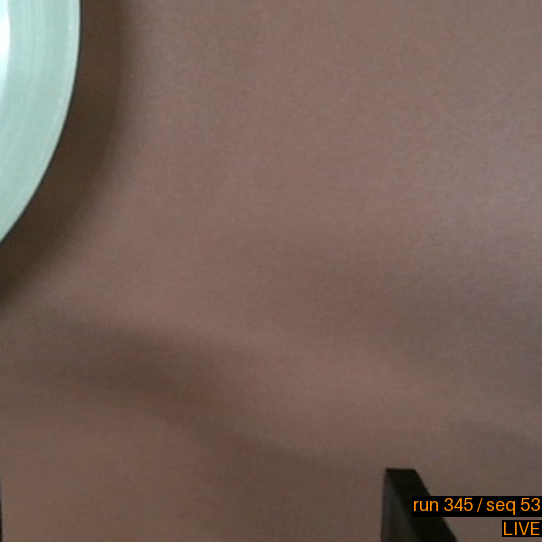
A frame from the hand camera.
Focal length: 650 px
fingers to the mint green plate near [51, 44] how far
13.1 centimetres

